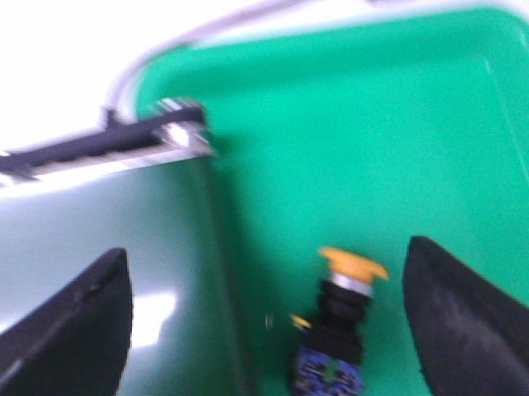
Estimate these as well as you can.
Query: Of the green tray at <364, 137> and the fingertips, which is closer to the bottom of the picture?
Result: the fingertips
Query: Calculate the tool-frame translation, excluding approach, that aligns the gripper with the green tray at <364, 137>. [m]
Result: 0.060 to the right, 0.033 down
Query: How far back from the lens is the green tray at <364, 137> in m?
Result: 0.312
